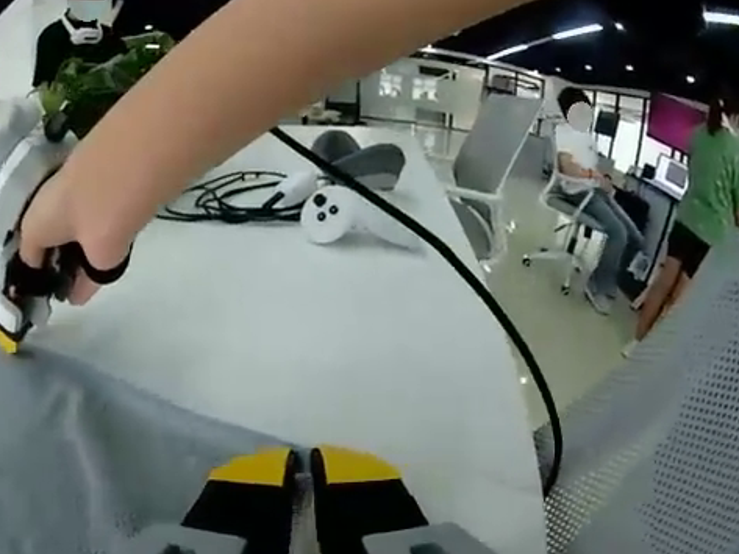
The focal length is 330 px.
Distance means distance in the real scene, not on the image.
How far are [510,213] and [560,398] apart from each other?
242.7cm

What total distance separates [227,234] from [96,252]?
0.245m

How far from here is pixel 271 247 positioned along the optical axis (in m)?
0.341

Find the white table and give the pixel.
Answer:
(299, 323)

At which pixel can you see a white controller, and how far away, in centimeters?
(333,214), 34.9 centimeters

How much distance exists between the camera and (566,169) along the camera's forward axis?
5.900ft

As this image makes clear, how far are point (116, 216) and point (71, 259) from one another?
9.4 centimetres

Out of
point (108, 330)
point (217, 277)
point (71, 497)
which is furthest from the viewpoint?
point (217, 277)

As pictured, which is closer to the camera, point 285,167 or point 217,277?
point 217,277

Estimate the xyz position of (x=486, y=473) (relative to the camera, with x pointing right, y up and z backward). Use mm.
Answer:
(68, -104, -149)

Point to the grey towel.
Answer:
(33, 464)

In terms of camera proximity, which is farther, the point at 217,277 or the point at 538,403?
the point at 538,403

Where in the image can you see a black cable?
(466, 272)

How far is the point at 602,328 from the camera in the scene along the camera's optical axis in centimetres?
174.1

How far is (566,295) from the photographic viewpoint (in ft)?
6.589

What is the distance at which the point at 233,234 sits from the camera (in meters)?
0.361

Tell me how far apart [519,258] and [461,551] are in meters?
2.608

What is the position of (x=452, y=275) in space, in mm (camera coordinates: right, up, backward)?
(84, 2, -327)

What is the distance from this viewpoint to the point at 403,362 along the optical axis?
0.714 feet

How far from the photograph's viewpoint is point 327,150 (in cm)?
54.3

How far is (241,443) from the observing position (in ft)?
0.486
